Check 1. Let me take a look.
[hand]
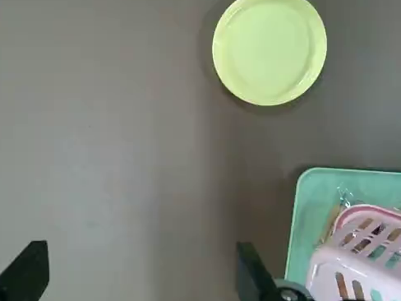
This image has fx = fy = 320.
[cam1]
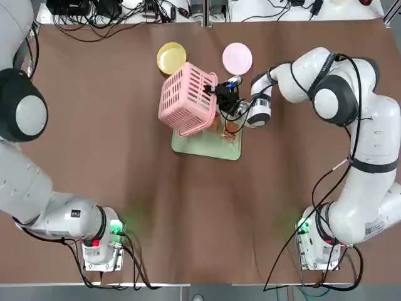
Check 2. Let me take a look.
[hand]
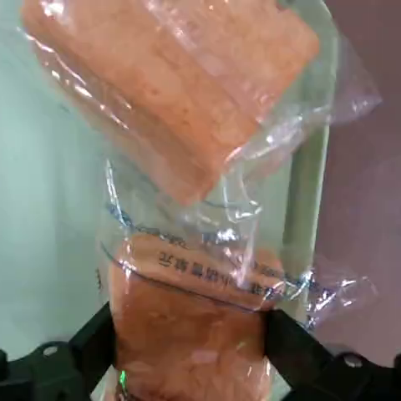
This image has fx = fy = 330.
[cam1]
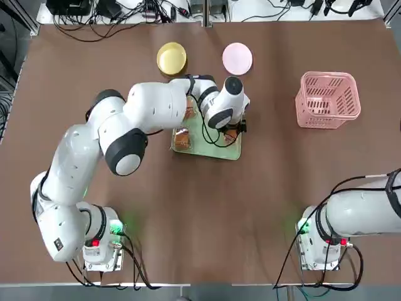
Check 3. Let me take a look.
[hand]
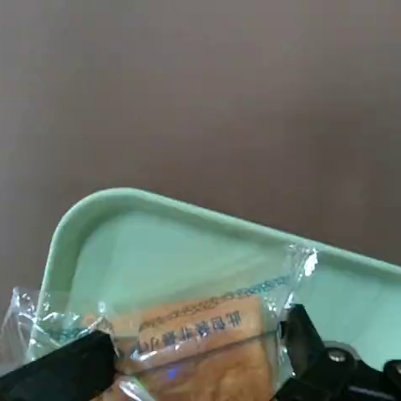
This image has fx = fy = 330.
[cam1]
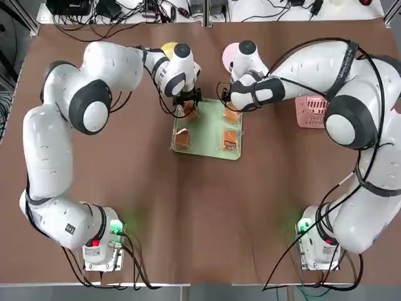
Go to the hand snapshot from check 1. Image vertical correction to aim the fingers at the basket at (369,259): down
